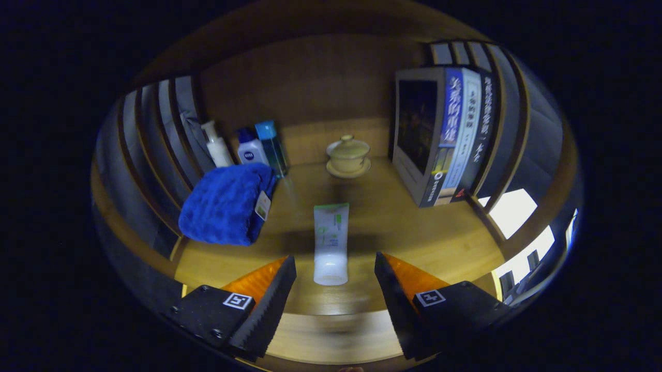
Report the depth value at the surface at (410,239). [cm] Answer in JSON. Answer: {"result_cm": 21.8}
how far between the teal box near (272,146) and the saucer near (349,174)
[cm] Answer in JSON. Answer: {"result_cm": 17.6}
How far does the camera sit from the saucer near (349,174), in cm? Answer in JSON. Answer: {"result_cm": 34.0}
